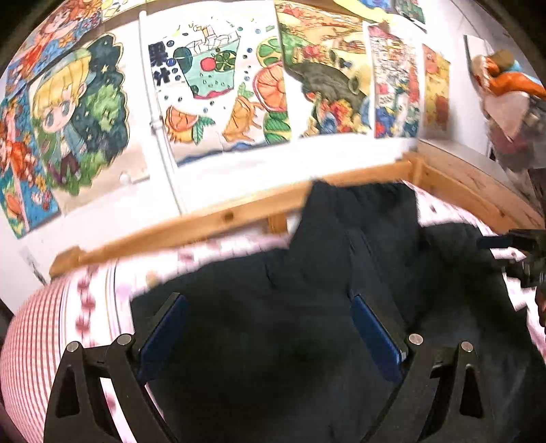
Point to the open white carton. open white carton not found
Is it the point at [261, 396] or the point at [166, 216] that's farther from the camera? the point at [166, 216]
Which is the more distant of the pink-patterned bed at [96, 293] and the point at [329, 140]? the point at [329, 140]
